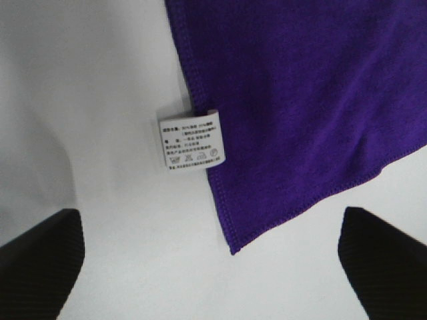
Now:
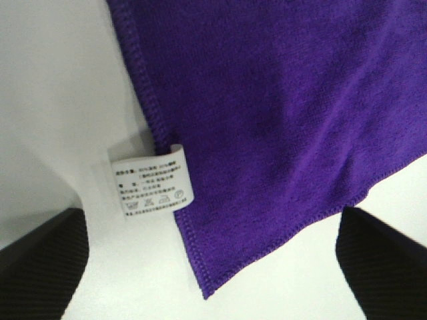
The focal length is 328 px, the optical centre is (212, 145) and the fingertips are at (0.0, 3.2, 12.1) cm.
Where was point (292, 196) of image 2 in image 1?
[311, 168]
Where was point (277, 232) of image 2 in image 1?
[297, 200]
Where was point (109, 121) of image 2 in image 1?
[159, 86]
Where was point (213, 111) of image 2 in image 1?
[244, 82]
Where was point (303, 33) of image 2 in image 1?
[321, 19]
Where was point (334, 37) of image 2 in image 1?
[348, 24]
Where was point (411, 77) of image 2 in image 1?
[420, 65]
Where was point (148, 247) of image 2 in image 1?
[185, 200]
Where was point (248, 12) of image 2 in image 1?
out of view
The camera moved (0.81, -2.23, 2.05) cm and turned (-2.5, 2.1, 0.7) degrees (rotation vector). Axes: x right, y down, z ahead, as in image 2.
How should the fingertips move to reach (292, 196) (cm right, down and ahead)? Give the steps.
Same point in image 1: (311, 168)
Lens distortion: small
With the camera's turn undone = (311, 168) rotated by (2.5, -2.1, -0.7) degrees = (298, 152)
Parallax in y = 152 - 196 = -44 px
Pixels from centre = 152 - 145 = 7 px
Depth = (focal length * move down - pixels from centre * move ahead) / parallax = (328 * (-2.23) - 7 * 2.05) / (-44) = (-731.44 - 14.35) / (-44) = -745.79 / (-44) = 16.9 cm
Right of the camera = (x - centre x) * depth / focal length = (292 - 212) * 16.9 / 328 = 4.1 cm
Down from the camera = (y - centre y) * depth / focal length = (196 - 145) * 16.9 / 328 = 2.6 cm
From the fingertips = (right, down, depth) - fingertips = (4.1, 2.6, 16.9) - (0.0, 3.2, 12.1) = (4.1, -0.6, 4.8) cm
Would the fingertips close on that exact spot? no
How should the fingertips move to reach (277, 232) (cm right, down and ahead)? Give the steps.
Same point in image 1: (297, 200)
Lens distortion: small
With the camera's turn undone = (297, 200) rotated by (2.5, -2.1, -0.7) degrees = (284, 184)
Parallax in y = 184 - 232 = -48 px
Pixels from centre = 184 - 145 = 39 px
Depth = (focal length * move down - pixels from centre * move ahead) / parallax = (328 * (-2.23) - 39 * 2.05) / (-48) = (-731.44 - 79.95) / (-48) = -811.39 / (-48) = 16.9 cm
Right of the camera = (x - centre x) * depth / focal length = (277 - 212) * 16.9 / 328 = 3.3 cm
Down from the camera = (y - centre y) * depth / focal length = (232 - 145) * 16.9 / 328 = 4.5 cm
From the fingertips = (right, down, depth) - fingertips = (3.3, 4.5, 16.9) - (0.0, 3.2, 12.1) = (3.3, 1.3, 4.8) cm
Would the fingertips close on that exact spot? no
